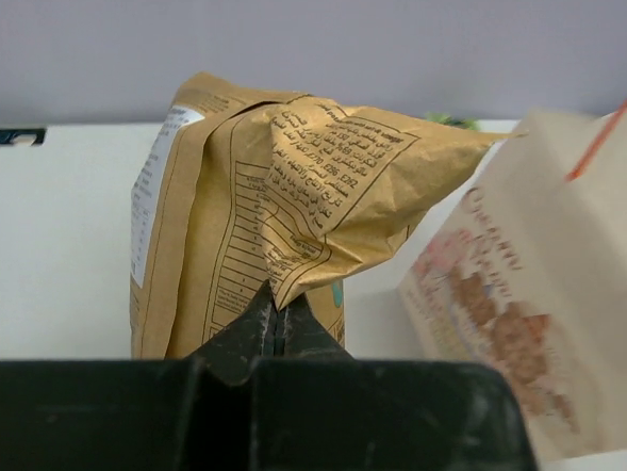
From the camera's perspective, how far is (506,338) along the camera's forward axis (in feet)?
1.119

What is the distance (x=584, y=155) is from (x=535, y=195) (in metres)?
0.038

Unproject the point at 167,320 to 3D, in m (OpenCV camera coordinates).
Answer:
(-0.057, 0.033, 0.160)

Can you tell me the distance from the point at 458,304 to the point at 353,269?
313 mm

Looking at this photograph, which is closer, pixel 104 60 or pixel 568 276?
pixel 568 276

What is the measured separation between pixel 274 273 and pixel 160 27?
49.8 cm

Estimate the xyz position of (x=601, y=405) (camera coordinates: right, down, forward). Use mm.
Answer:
(182, 107, 265)

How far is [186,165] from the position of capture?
0.155 m

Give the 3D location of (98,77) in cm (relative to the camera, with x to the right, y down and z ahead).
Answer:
(-28.3, -20.8, 54.0)

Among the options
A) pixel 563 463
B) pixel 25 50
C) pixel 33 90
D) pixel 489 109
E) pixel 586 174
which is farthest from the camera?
pixel 489 109

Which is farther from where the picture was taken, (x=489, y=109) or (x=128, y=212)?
(x=489, y=109)

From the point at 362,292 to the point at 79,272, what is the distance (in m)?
0.327

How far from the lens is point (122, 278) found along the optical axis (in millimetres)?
465

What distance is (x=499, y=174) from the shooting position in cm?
32.7

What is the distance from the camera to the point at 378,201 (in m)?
0.116

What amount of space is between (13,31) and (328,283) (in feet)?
1.826

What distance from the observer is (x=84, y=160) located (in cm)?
55.1

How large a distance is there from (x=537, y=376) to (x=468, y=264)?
106 millimetres

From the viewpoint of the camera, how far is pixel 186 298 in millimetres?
158

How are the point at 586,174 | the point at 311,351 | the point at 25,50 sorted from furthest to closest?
the point at 25,50 → the point at 586,174 → the point at 311,351

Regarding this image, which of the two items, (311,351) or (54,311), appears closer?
(311,351)

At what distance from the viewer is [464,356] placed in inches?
15.78

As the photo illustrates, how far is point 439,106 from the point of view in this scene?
0.694 metres
